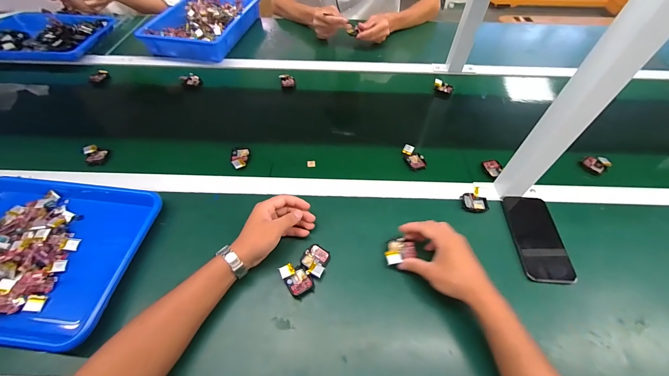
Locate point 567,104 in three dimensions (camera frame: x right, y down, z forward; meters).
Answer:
(0.317, -0.113, 0.390)

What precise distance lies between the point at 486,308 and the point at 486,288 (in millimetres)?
24

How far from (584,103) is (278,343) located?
519 millimetres

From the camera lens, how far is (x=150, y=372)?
33.8cm

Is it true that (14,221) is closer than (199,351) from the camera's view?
No

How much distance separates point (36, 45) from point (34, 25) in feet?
0.477

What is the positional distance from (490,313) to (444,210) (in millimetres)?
204

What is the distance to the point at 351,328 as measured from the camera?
41.0cm

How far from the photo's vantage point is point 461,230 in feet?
1.664

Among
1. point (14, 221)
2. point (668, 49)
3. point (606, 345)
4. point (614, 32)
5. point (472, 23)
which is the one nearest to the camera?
point (614, 32)

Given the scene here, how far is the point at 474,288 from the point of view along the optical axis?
376 mm

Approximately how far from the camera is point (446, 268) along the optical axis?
1.302ft

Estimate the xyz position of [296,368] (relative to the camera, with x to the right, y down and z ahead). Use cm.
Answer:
(-5.0, 24.1, 38.1)

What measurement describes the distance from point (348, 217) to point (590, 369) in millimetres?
393

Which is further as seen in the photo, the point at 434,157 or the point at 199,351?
the point at 434,157

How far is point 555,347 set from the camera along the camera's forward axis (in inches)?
15.97

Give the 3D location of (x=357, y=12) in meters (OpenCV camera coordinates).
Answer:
(0.085, -0.642, 1.047)

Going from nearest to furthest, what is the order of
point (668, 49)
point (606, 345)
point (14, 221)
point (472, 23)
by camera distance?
point (606, 345) < point (14, 221) < point (472, 23) < point (668, 49)

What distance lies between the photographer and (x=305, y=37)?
0.904m

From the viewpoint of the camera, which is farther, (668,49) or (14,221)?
(668,49)

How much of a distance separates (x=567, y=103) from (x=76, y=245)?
766 mm

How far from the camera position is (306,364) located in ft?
1.262

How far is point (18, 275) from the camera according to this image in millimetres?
420
